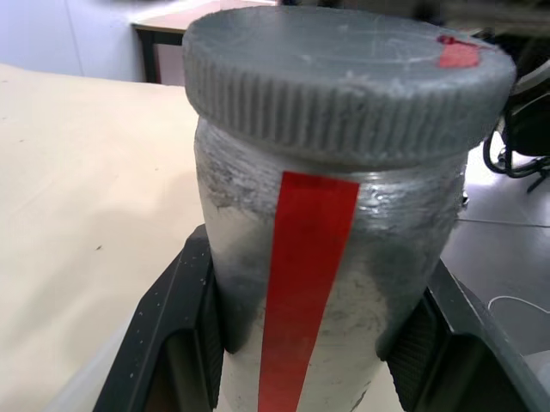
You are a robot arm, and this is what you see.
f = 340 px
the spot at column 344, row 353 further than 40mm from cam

Yes

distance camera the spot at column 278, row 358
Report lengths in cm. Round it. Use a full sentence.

From the viewpoint of this photo, the spot at column 278, row 358 is 7cm away.

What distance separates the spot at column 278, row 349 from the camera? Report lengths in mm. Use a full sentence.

The range from the camera to the spot at column 278, row 349 is 64mm.

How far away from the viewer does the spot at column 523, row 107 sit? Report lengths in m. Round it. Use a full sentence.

From the lens, the spot at column 523, row 107 is about 0.24m away.

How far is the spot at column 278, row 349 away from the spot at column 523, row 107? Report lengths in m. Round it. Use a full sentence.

The distance separating the spot at column 278, row 349 and the spot at column 523, row 107 is roughly 0.26m.

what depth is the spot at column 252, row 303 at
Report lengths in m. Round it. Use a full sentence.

Along the camera's viewing axis, the spot at column 252, row 303 is 0.06m out.

